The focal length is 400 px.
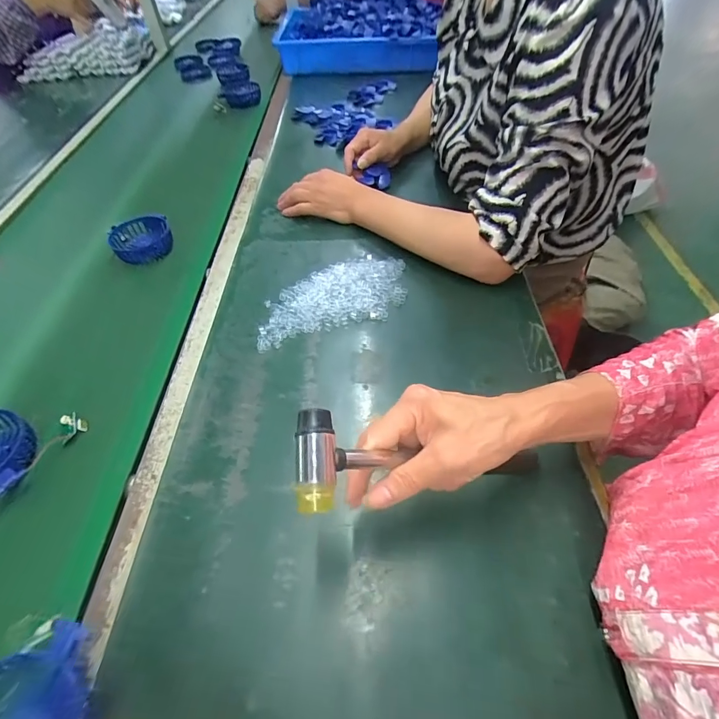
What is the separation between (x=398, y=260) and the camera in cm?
57.0

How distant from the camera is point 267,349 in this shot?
484mm

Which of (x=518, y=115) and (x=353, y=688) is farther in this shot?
(x=518, y=115)

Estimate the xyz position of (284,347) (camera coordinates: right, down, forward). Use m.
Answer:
(-0.090, -0.014, 0.485)

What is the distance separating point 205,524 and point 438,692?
0.224 meters

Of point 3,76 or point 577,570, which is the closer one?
point 577,570

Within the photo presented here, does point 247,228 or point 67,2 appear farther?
point 67,2

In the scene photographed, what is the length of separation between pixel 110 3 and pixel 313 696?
1.660m

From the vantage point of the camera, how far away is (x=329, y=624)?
1.018 feet

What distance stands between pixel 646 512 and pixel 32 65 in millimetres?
1708

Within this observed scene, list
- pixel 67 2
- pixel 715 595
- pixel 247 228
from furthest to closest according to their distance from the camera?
pixel 67 2, pixel 247 228, pixel 715 595

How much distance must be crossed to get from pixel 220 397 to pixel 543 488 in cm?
33.4

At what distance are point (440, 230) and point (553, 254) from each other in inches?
9.89

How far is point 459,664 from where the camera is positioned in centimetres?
29.5

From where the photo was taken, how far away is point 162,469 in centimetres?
39.5

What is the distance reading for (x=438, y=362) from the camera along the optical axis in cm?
47.3

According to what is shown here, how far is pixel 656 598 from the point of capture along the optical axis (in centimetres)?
23.9

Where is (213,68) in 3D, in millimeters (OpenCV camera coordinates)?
(-412, -826, 1146)

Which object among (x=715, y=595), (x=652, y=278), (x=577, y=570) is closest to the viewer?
(x=715, y=595)

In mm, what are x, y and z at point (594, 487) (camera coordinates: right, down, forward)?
(211, 115, 362)

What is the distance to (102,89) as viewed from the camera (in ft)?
3.939

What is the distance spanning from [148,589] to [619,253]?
156.0 cm

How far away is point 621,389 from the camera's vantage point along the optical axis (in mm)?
307
